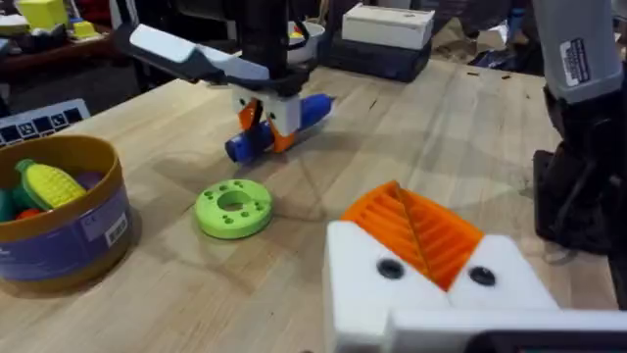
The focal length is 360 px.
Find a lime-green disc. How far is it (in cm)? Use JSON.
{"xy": [233, 204], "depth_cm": 43.4}
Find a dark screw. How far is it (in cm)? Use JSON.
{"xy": [482, 275], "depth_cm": 11.5}
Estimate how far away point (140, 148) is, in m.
0.544
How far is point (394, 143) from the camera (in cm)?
57.0
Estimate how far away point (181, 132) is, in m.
0.585
